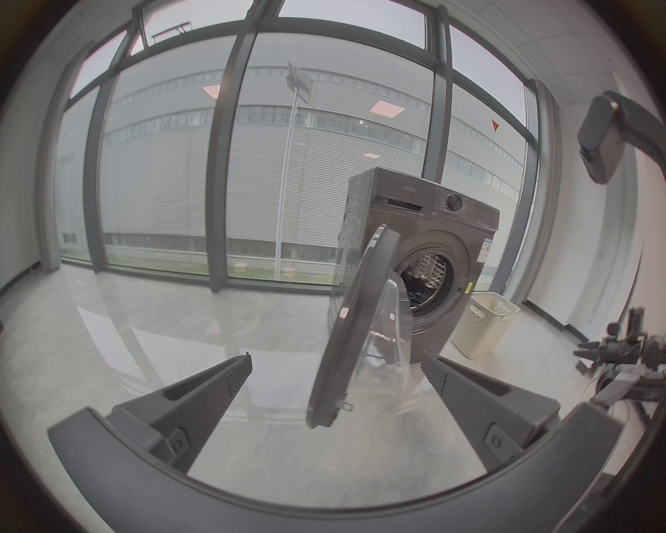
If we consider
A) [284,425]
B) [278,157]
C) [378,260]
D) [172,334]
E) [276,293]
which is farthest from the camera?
[276,293]

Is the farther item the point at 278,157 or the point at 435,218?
the point at 278,157

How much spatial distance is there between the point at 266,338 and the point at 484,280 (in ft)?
7.779

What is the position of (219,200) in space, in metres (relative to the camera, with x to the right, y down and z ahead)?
(-0.730, -0.426, 1.014)

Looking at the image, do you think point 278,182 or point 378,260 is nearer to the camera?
point 378,260

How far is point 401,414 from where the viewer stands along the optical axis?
576 millimetres

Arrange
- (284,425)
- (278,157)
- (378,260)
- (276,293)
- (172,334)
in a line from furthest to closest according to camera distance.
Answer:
(276,293), (278,157), (172,334), (284,425), (378,260)

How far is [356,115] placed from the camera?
39.27 inches

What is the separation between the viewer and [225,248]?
1.218 m

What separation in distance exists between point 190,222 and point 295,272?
2.903ft

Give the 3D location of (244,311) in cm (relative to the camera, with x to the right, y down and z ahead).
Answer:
(-55.2, 28.8, 104.6)

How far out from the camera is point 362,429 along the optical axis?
20.16 inches

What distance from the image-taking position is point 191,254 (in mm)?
1177

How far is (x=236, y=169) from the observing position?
1031 mm

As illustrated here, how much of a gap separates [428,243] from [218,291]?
1.335 m

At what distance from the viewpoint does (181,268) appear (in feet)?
3.963

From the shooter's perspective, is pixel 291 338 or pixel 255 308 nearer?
pixel 291 338

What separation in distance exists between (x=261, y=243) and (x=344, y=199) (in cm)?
67.4

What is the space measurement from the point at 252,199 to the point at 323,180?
0.504m

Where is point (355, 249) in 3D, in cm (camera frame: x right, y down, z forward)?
(7.9, -5.5, 59.9)

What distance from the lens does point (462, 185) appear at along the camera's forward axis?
1254mm

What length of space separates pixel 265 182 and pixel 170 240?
0.903 meters

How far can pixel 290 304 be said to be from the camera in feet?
3.966
